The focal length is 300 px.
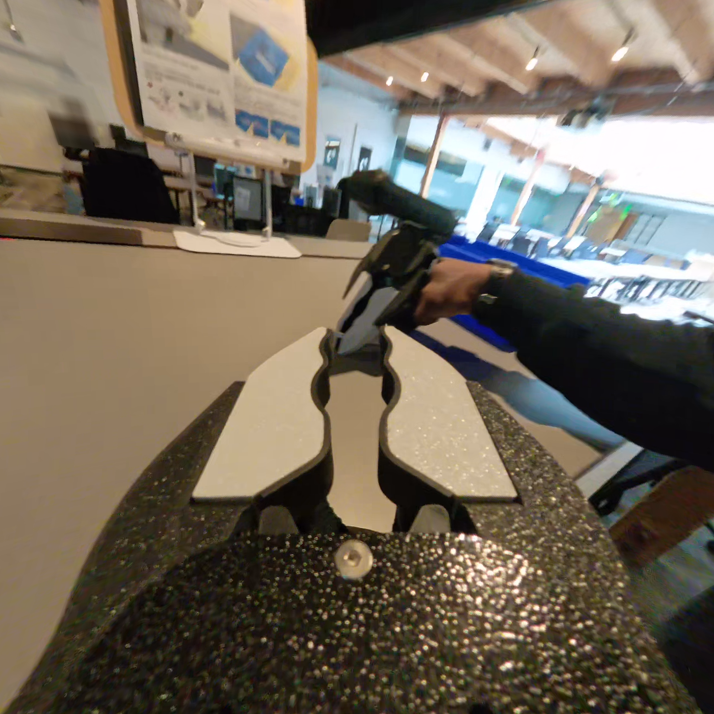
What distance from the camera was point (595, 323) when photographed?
273mm

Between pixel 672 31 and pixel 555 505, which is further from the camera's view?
pixel 672 31

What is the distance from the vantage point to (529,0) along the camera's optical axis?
2.523m

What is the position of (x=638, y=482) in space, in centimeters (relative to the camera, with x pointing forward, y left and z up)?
(78.9, -74.2, -33.2)

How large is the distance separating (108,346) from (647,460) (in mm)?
1209

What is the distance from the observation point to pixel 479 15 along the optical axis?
8.656ft

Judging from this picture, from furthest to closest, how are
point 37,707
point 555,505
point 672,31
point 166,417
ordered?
point 672,31 → point 166,417 → point 555,505 → point 37,707

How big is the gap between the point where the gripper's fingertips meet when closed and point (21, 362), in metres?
0.274

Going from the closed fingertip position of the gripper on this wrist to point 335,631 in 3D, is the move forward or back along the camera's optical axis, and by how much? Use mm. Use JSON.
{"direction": "back", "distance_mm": 102}

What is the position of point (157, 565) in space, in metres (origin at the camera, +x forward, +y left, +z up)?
(0.052, 0.035, -0.036)

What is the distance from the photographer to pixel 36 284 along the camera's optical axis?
0.329 m

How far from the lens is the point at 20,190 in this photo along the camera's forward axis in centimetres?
458.7

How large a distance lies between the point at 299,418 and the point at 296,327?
300 mm

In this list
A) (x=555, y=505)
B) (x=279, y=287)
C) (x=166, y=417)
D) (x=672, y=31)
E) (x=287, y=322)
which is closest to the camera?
(x=555, y=505)

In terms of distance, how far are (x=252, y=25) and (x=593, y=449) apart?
0.812 m

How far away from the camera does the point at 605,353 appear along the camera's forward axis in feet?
0.877

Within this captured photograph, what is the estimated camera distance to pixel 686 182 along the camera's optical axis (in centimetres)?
450.5

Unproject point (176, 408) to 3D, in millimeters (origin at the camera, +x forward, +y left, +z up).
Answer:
(225, 136, -39)

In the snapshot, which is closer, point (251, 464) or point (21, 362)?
point (251, 464)

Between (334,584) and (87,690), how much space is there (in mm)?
32

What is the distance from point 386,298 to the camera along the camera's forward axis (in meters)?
0.303

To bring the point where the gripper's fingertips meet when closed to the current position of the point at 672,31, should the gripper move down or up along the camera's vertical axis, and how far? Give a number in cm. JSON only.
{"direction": "up", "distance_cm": 344.2}

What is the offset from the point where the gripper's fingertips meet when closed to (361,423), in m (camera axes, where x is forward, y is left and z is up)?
(0.109, -0.004, -0.066)

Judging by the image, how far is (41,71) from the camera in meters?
4.911

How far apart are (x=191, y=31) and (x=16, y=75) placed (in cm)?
793.7

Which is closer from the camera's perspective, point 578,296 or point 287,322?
point 578,296

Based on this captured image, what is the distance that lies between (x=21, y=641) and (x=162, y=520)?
5.19 inches
